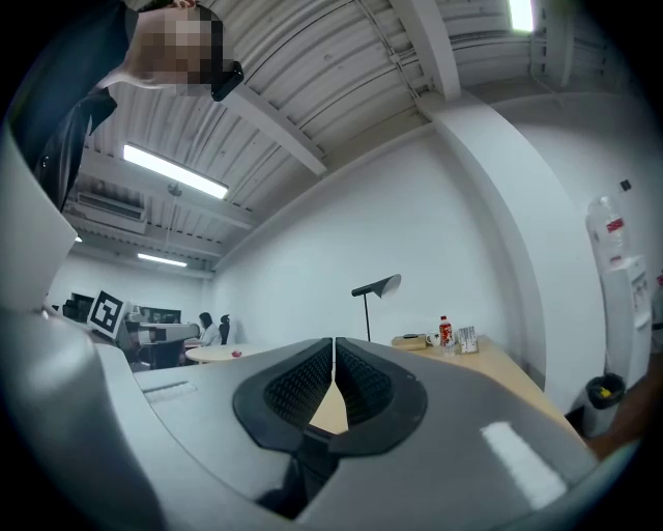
<question>Which is farther from the spot the photo was taken from, the point at (330, 162) or the point at (202, 309)?</question>
<answer>point at (202, 309)</answer>
<question>What's the distance to the point at (345, 259) from the camera position in metres?</question>
<answer>1.57</answer>
<question>distance from camera to the point at (378, 149) in metres?</question>
<answer>1.50</answer>
<question>Camera-wise, the point at (241, 311) or the point at (332, 136), which is closer?</question>
<answer>point at (332, 136)</answer>
<question>What distance is there between the point at (241, 311) and the point at (202, 309) in metres?</question>
<answer>2.99</answer>
<question>Can you tell how far the point at (405, 121) is from the camera in metres?</question>
<answer>1.35</answer>
<question>how far is the point at (330, 162) from the point at (378, 149) in real life
(in metres)</question>
<answer>0.64</answer>
